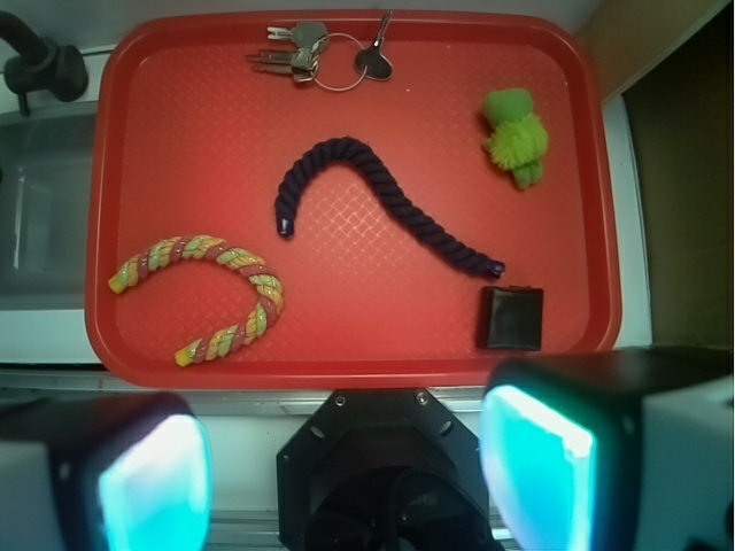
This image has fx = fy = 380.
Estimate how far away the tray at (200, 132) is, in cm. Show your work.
True size ≈ 41.3 cm
Edge pixels: (92, 200), (610, 200)
Apparent size = 610 - 92 = 518 px
Depth = focal length * true size / apparent size = 380 * 41.3 / 518 = 30.3 cm
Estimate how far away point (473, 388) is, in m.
0.288
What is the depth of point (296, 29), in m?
0.305
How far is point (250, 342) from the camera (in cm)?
28.6
